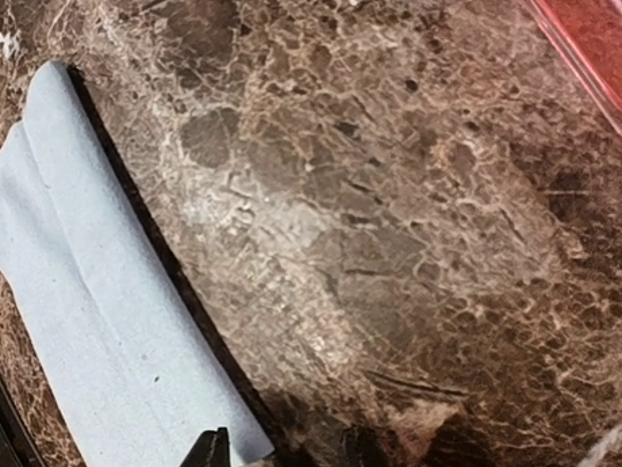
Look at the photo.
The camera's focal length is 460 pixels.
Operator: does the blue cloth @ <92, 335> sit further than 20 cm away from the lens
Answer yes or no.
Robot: no
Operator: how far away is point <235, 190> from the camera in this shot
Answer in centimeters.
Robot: 11.0 cm
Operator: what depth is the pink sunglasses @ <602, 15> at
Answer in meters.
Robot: 0.080 m
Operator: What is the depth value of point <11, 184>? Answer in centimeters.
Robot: 14.0 cm
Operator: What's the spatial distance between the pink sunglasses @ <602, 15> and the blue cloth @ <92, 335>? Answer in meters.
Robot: 0.157 m
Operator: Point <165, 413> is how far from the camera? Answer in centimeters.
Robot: 11.6 cm
